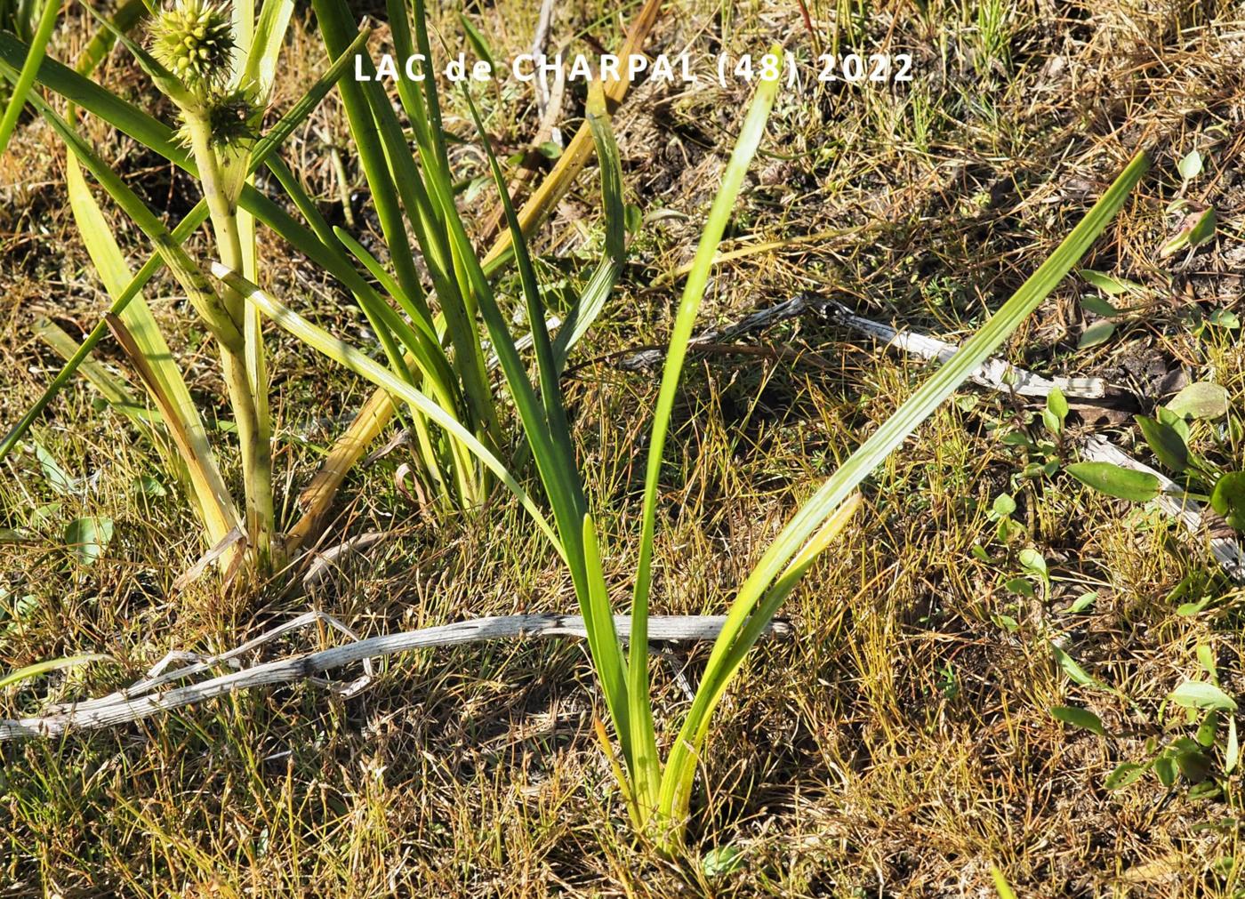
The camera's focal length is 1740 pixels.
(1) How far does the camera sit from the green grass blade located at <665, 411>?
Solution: 0.614 m
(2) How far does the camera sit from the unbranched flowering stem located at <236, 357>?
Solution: 0.728 m
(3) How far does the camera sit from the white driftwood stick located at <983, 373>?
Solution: 0.823 m
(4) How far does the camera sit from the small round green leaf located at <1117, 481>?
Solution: 0.728 m
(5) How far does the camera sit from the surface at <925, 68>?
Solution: 0.933 m
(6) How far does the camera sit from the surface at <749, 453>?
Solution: 0.817 m
